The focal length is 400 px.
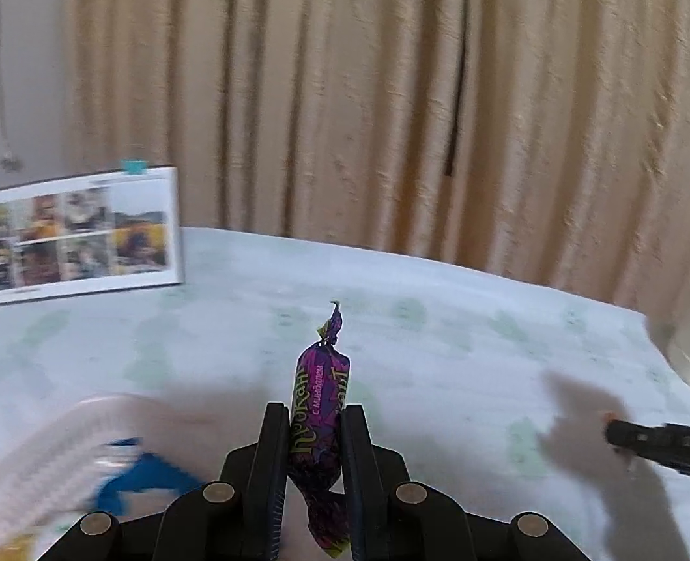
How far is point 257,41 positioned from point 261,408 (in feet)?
2.630

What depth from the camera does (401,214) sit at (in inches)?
35.99

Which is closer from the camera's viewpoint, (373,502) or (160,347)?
(373,502)

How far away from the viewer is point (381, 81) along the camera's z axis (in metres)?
0.810

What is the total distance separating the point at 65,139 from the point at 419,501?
1.273 metres

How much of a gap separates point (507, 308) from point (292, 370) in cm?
29.5

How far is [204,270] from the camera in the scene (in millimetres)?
480

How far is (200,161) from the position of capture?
2.970 ft

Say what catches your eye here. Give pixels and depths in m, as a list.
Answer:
- pale woven basket (4, 495): 0.133 m
- photo card (71, 234): 0.383 m
- purple wrapped candy (320, 391): 0.123 m

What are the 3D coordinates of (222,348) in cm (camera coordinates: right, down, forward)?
(-11.4, 6.2, 35.7)

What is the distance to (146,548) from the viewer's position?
0.058m

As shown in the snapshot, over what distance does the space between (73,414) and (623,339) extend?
0.615 m

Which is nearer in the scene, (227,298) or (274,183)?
(227,298)

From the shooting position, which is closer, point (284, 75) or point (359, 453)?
point (359, 453)

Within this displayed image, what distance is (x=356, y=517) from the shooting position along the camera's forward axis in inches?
2.92

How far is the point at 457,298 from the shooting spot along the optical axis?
487 mm

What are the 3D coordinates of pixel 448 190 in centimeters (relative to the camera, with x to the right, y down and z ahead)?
(24.5, -21.3, 91.0)

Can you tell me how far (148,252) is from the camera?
42.5cm
